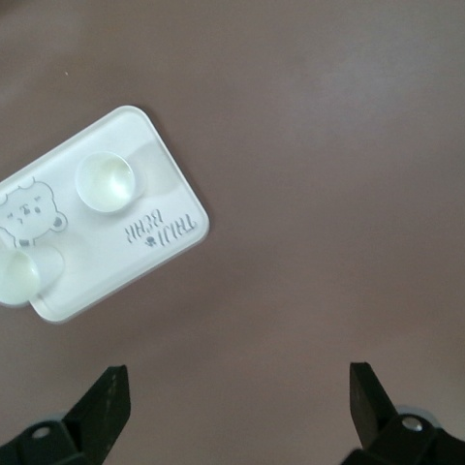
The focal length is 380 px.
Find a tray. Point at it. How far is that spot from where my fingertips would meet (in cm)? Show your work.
Where the fingertips would meet: pixel (240, 370), depth ≈ 16.4 cm
Tray: pixel (35, 207), depth ≈ 55.8 cm
Ahead = object depth - fingertip depth = 55.8 - 16.4 = 39.4 cm
Right of the fingertips ≈ -33.3 cm
Down from the fingertips ≈ -9.9 cm
Straight-line distance = √(ahead² + right² + down²) = √(39.4² + (-33.3)² + (-9.9)²) = 52.5 cm
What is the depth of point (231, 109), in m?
0.535
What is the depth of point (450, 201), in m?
0.551
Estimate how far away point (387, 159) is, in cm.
54.3
